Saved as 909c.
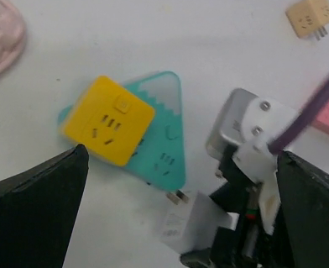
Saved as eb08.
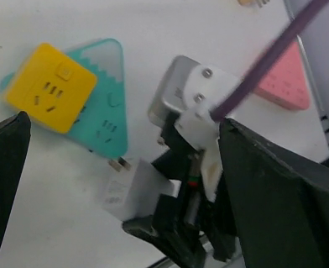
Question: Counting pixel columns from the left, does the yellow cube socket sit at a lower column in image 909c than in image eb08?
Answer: no

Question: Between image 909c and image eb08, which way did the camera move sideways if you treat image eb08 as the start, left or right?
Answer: left

